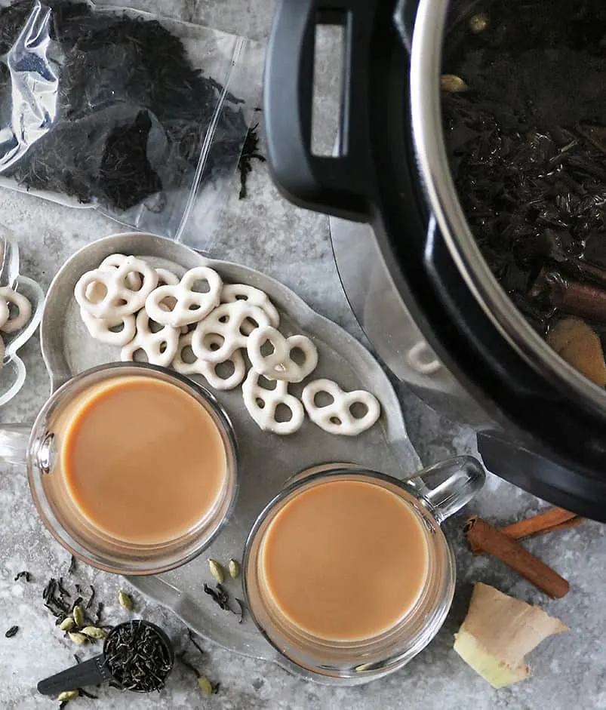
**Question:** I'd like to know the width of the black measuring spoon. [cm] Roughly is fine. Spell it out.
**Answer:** three centimetres

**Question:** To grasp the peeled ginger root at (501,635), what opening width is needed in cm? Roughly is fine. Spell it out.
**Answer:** four centimetres

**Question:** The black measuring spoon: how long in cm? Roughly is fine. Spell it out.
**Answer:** six centimetres

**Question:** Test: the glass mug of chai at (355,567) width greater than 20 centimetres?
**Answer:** nope

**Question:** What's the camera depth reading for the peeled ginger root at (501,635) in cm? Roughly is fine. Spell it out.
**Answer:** fifty-one centimetres

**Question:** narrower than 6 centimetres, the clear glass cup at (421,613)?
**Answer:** nope

